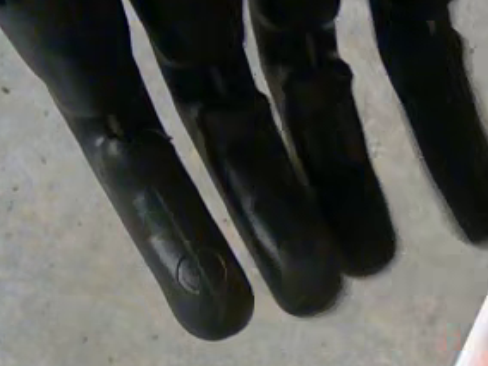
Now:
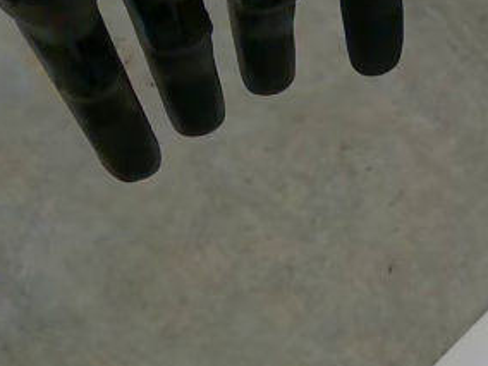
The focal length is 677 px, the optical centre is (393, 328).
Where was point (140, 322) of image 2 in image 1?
out of view
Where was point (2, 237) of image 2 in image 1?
out of view
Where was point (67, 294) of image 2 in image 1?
out of view
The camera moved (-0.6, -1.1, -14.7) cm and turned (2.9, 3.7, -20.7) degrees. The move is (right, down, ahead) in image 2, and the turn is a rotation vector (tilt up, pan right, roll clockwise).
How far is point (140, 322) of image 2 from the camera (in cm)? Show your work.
In image 1: out of view, so can't triangulate
Depth by eye ≈ 63.4 cm
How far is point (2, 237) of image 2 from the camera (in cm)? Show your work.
In image 1: out of view, so can't triangulate
Depth by eye ≈ 60.6 cm
